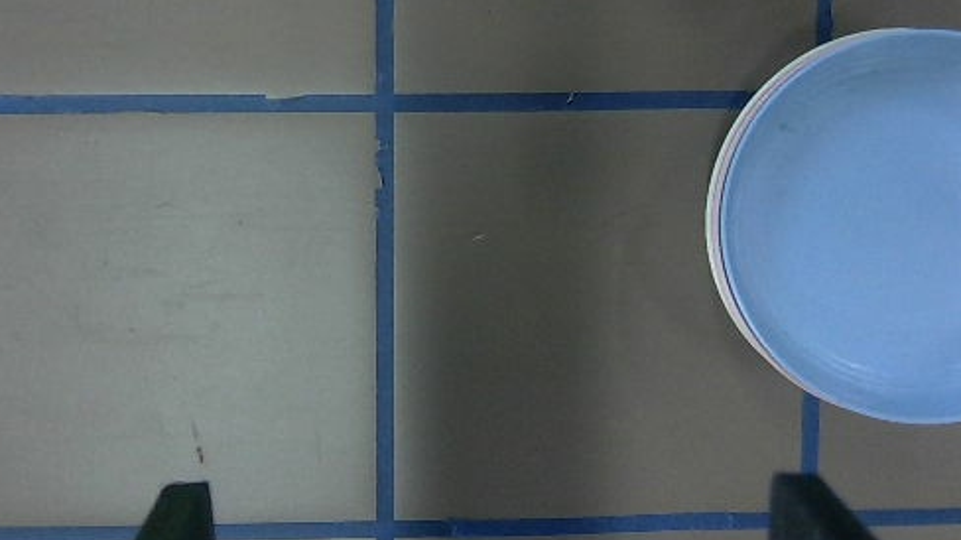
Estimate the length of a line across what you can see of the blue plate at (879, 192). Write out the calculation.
Physical size ≈ 20.5 cm
Opposite edges: (879, 32), (879, 416)
Apparent size = 416 - 32 = 384 px
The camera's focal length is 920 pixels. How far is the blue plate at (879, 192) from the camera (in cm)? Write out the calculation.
Depth = focal length * physical size / apparent size = 920 * 20.5 / 384 = 49.1 cm
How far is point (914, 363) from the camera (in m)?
0.503
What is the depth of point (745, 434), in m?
0.527
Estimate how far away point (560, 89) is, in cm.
50.5
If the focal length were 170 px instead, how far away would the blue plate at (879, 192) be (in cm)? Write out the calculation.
Depth = focal length * physical size / apparent size = 170 * 20.5 / 384 = 9.1 cm
